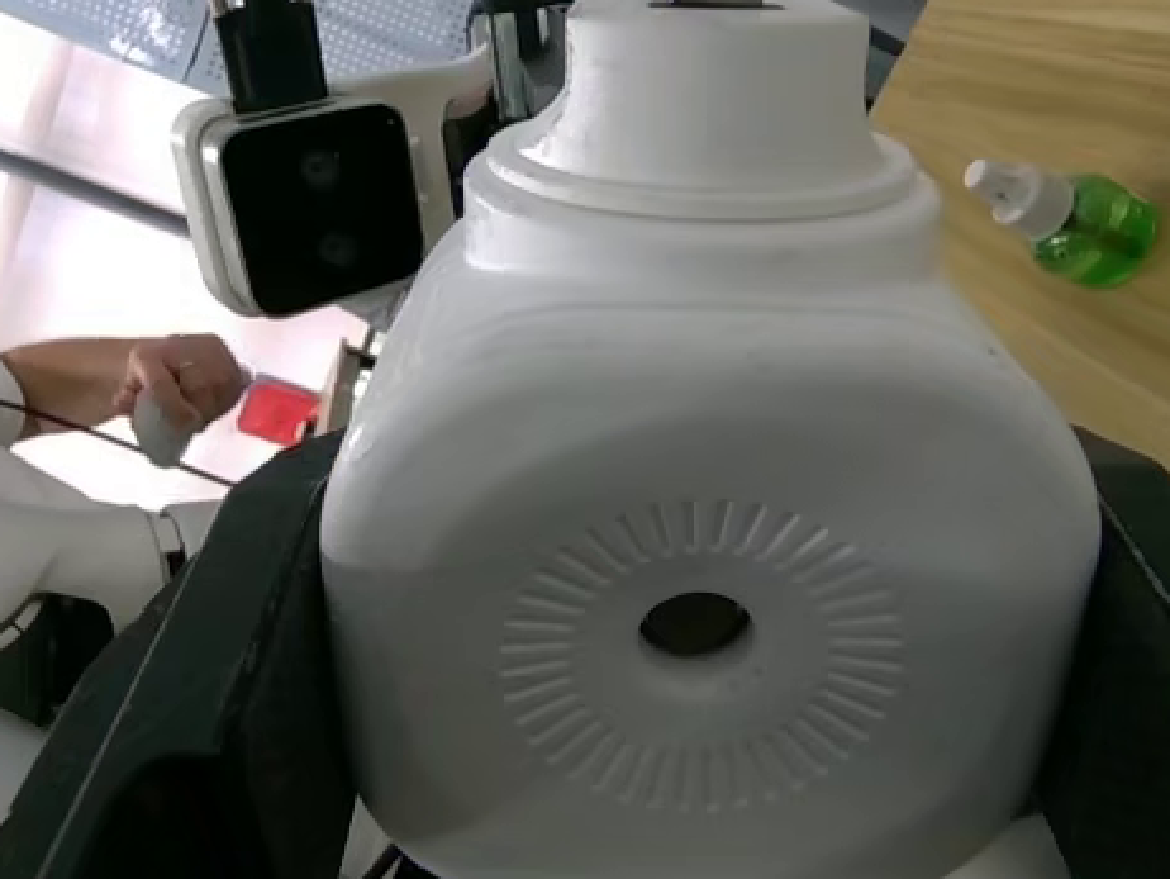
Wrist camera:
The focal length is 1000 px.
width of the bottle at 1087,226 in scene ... 3.7 cm
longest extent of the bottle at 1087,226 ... 8.3 cm
